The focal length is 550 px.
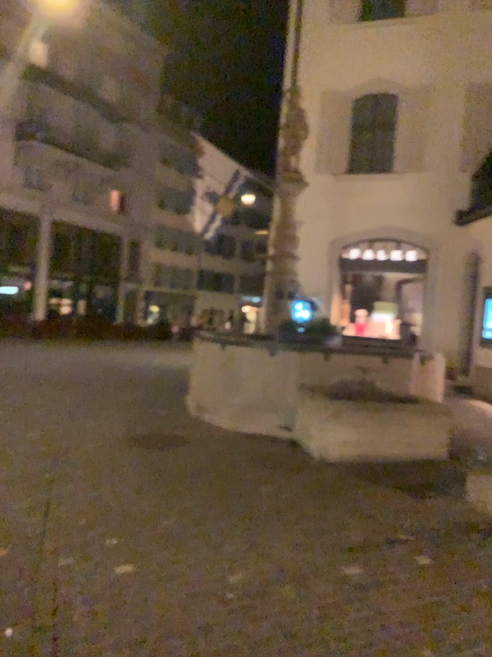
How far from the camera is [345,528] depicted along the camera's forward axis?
3934 millimetres

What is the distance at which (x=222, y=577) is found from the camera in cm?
316

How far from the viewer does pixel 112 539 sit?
361 centimetres

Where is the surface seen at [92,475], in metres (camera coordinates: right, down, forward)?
(-1.30, 1.30, 4.72)

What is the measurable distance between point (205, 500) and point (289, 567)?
1.19m

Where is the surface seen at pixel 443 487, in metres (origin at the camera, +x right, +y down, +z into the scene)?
(1.75, 1.47, 4.90)

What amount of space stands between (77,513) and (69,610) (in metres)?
1.23

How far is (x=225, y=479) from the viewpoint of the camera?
4840 millimetres

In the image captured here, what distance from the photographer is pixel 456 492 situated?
4766mm

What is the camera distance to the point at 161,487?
4.58 m

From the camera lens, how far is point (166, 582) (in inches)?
122

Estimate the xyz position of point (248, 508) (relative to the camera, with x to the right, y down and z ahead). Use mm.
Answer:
(27, 1425, 4238)

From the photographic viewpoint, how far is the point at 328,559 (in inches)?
136

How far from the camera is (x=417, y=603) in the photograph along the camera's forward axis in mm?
3004
